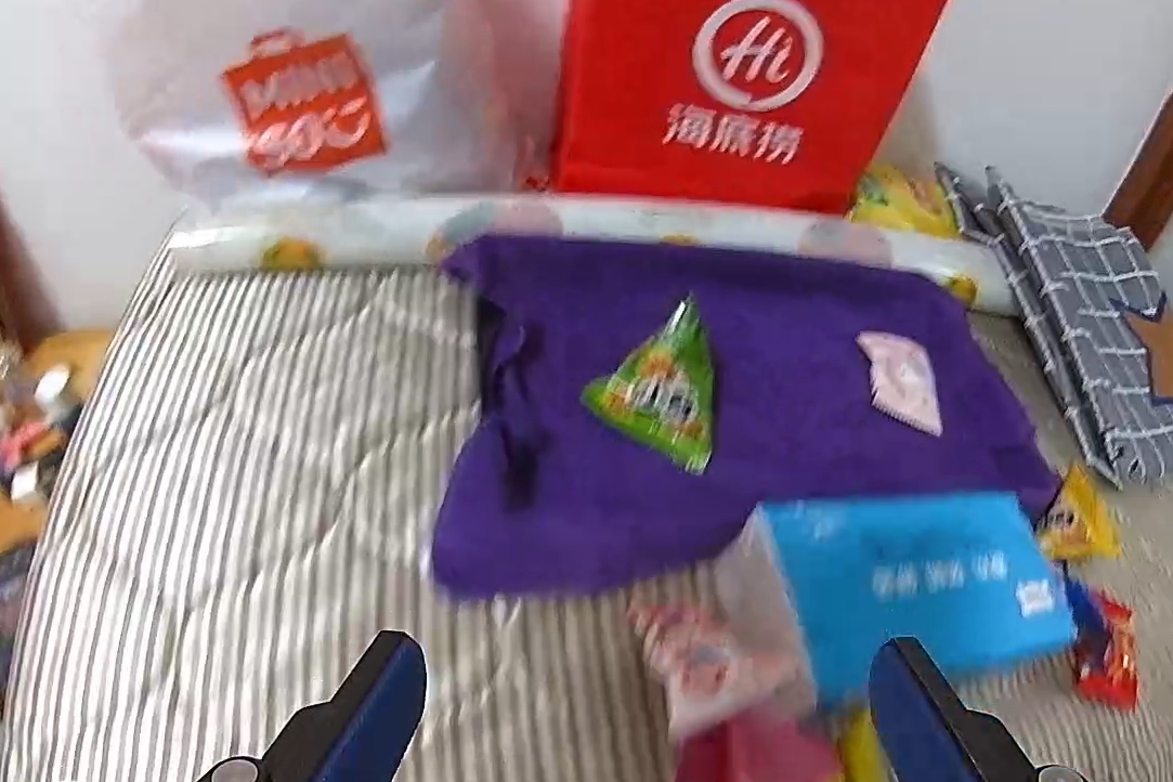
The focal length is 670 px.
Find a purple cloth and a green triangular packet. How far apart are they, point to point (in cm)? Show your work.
Purple cloth: pixel (743, 486), depth ≈ 34.2 cm
Green triangular packet: pixel (657, 395), depth ≈ 33.2 cm
Offset across the image ≈ 6.4 cm
Depth offset = 34.2 − 33.2 = 1.0 cm
Distance = √(offset across the image² + depth offset²) = √(6.4² + 1.0²) = 6.5 cm
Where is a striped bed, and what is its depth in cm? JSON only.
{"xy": [223, 486], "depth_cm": 28.0}
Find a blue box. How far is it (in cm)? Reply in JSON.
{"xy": [915, 580], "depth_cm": 26.0}
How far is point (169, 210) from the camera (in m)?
0.462
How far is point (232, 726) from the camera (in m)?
0.217
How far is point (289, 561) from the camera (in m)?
0.268
